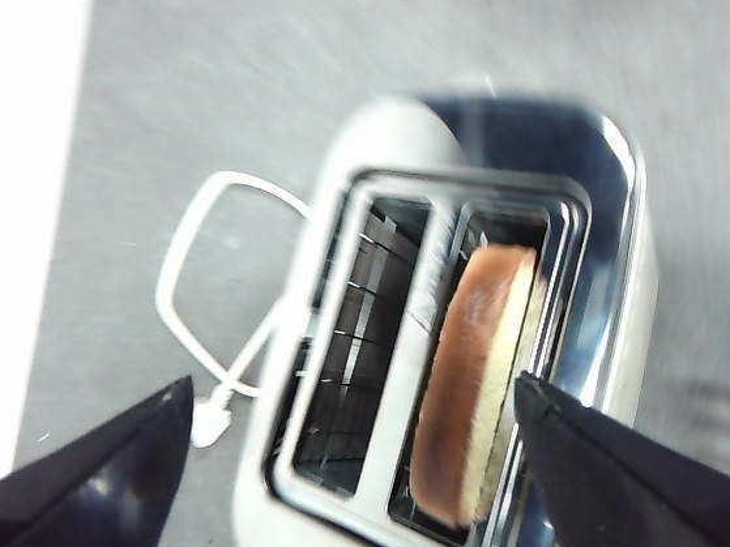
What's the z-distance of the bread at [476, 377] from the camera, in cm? 23.0 centimeters
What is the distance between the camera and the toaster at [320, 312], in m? 0.294 meters
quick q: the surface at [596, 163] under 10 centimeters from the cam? No
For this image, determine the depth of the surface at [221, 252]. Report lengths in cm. 57.4 centimeters
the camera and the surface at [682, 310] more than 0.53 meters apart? No
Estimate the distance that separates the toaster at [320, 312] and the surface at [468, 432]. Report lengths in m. 0.100 meters
